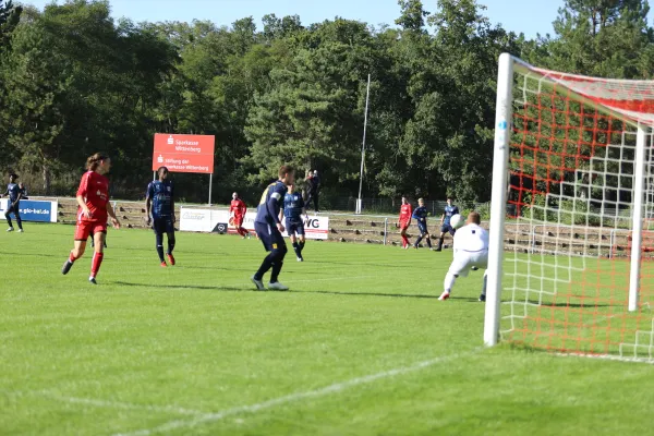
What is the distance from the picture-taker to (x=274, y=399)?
5.92 m

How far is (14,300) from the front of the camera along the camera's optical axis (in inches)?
448

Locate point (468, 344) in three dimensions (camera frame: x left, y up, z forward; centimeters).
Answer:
(-135, -122, 850)

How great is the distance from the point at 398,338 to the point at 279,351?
1.46 meters

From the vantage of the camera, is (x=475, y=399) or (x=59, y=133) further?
(x=59, y=133)

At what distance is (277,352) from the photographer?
25.5 feet

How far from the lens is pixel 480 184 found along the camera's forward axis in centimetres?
7138

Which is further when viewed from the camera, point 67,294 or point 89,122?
point 89,122

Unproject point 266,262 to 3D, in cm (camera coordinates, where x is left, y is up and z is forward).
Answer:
(93, -68, 1359)

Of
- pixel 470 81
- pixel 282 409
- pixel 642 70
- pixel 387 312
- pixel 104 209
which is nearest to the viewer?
pixel 282 409

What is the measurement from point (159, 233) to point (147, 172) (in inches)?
2382

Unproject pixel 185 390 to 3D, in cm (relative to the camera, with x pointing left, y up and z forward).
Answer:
(97, -119, 612)

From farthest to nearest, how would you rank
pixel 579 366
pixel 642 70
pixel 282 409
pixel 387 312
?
pixel 642 70
pixel 387 312
pixel 579 366
pixel 282 409

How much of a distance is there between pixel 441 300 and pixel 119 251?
1243 centimetres

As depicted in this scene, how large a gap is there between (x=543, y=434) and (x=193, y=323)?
511cm

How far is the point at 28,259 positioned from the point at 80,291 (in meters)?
6.67

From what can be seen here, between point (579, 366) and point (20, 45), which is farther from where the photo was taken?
point (20, 45)

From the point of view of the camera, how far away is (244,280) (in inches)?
612

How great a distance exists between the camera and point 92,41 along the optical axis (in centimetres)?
7762

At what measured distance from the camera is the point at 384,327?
9578 millimetres

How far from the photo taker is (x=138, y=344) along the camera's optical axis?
805 centimetres

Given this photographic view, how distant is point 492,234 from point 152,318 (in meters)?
3.88

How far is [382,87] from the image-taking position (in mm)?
73750
